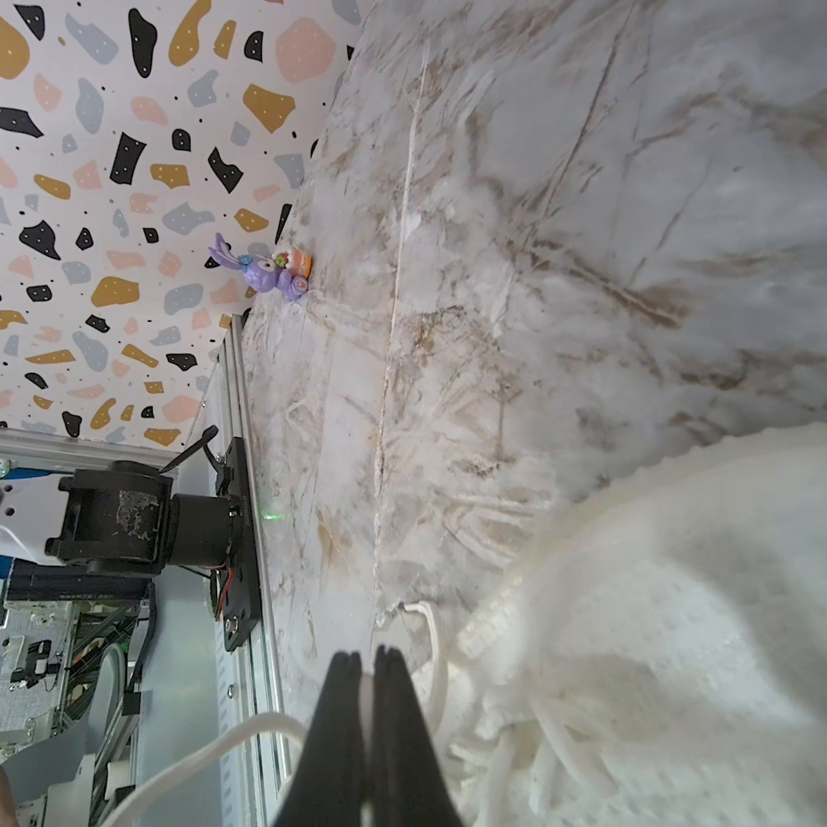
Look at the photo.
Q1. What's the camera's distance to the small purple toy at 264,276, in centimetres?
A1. 42.5 centimetres

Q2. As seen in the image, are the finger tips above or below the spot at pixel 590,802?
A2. Above

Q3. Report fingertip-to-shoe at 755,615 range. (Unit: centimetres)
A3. 8.1 centimetres

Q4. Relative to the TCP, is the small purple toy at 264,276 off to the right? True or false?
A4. False

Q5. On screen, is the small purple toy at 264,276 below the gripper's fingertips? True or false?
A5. False

